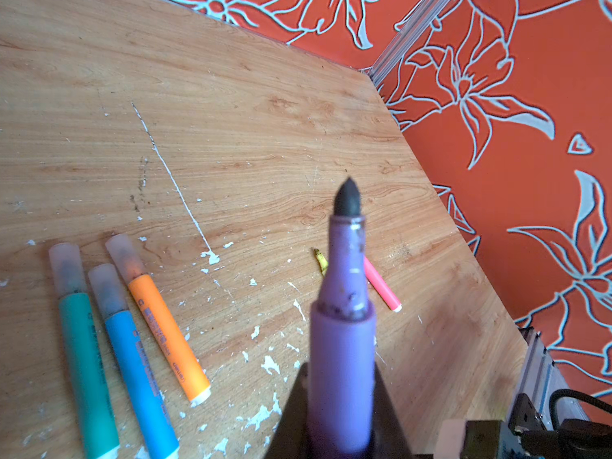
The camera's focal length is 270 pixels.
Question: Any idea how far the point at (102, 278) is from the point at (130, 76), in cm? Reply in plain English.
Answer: Measured point to point, the point at (102, 278) and the point at (130, 76) are 21.9 cm apart.

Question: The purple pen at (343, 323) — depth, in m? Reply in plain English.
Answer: Along the camera's viewing axis, the purple pen at (343, 323) is 0.055 m out.

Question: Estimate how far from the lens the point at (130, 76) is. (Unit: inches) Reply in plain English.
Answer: Measured from the camera, the point at (130, 76) is 12.3 in away.

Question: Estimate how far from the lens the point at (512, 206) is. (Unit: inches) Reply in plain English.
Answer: Measured from the camera, the point at (512, 206) is 22.8 in away.

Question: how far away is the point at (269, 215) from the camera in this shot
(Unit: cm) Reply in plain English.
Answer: The camera sees the point at (269, 215) at a depth of 32.8 cm.

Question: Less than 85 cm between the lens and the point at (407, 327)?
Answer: Yes.

